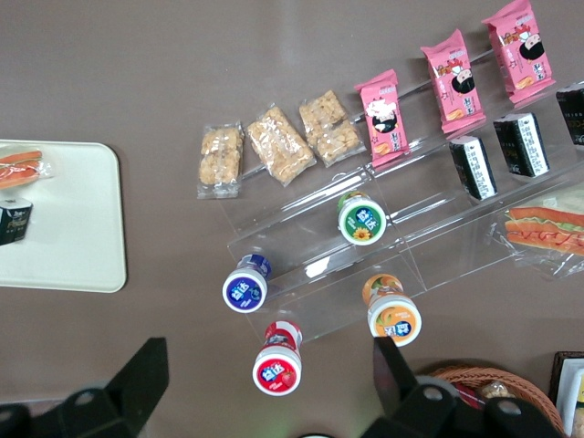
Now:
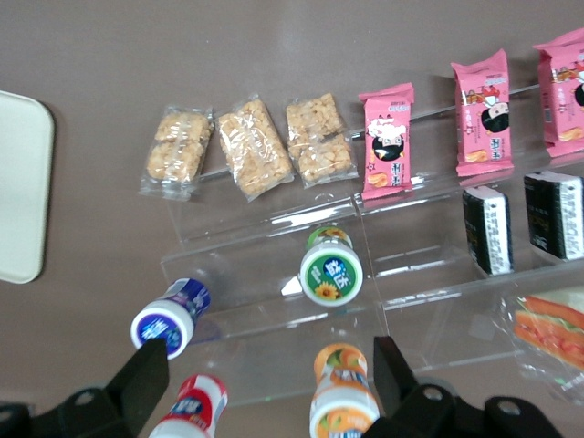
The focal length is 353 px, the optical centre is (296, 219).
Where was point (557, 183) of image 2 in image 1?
[516, 121]
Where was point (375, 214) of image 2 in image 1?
[385, 175]
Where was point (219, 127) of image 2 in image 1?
[249, 134]
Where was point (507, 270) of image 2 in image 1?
[493, 193]
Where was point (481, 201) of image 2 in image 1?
[462, 146]
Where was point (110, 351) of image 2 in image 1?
[193, 334]
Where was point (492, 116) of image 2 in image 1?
[460, 81]
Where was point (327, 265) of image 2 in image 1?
[358, 215]
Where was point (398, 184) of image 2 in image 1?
[398, 149]
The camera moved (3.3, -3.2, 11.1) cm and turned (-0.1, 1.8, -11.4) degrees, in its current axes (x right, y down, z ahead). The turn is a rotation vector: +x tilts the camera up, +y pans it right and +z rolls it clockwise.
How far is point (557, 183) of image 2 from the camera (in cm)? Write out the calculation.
In image 1: (516, 121)
Lens distortion: small
With the camera's turn undone = (516, 121) rotated by (0.1, -1.8, 11.4) degrees = (516, 166)
Disparity in x = 516 − 557 = -41 px
Pixels from centre = 516 − 296 = 220 px
Depth = (focal length × move right − pixels from centre × move ahead) / disparity = (353 × 3.3 − 220 × 11.1) / (-41) = (1164.9 − 2442) / (-41) = -1277.1 / (-41) = 31.1 cm
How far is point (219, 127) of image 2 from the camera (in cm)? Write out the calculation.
In image 1: (249, 134)
Lens distortion: small
With the camera's turn undone = (249, 134) rotated by (0.1, -1.8, 11.4) degrees = (256, 124)
Disparity in x = 256 − 219 = 37 px
Pixels from centre = 256 − 296 = -40 px
Depth = (focal length × move right − pixels from centre × move ahead) / disparity = (353 × 3.3 − (-40) × 11.1) / 37 = (1164.9 − (-444)) / 37 = 1608.9 / 37 = 43.5 cm
